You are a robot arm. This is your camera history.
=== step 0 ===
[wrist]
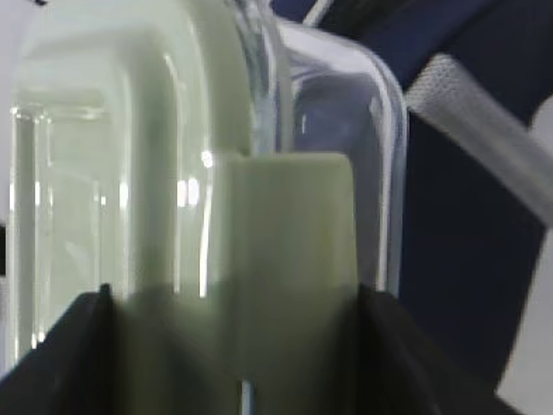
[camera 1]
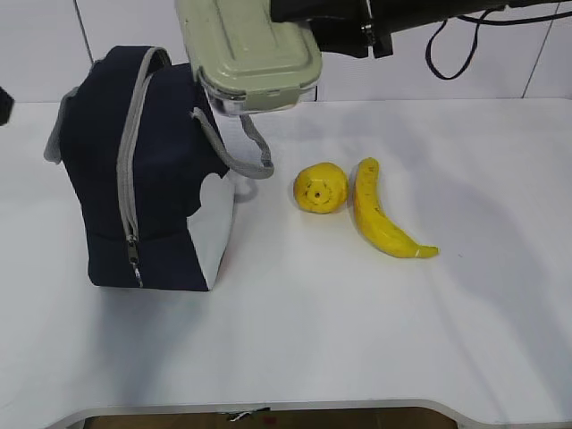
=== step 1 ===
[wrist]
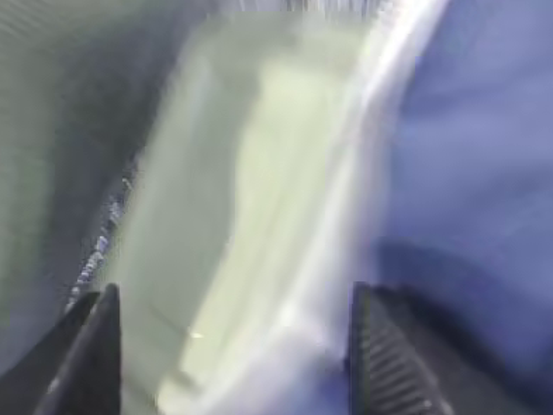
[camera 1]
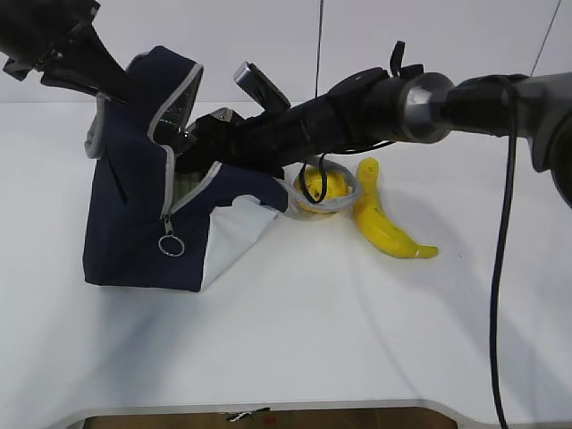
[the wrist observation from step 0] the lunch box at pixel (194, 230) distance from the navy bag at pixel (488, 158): 14 cm
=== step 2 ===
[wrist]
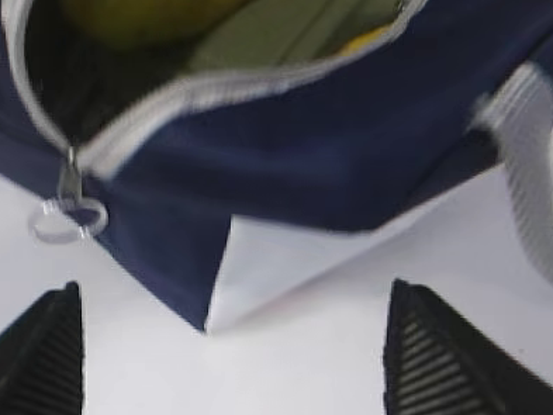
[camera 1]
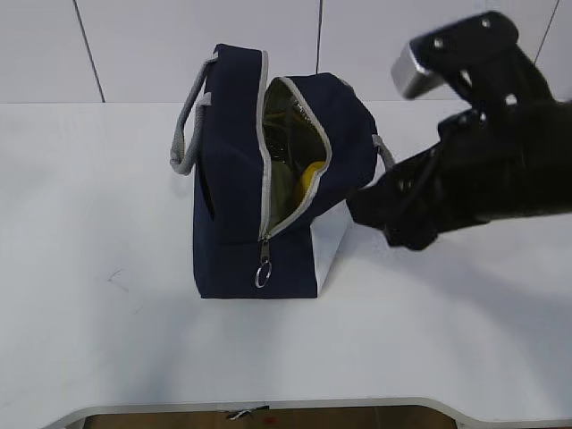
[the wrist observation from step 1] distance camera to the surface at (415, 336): 10 cm
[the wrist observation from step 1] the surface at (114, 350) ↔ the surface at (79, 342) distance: 2 cm
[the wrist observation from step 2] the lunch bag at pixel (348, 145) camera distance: 16 cm
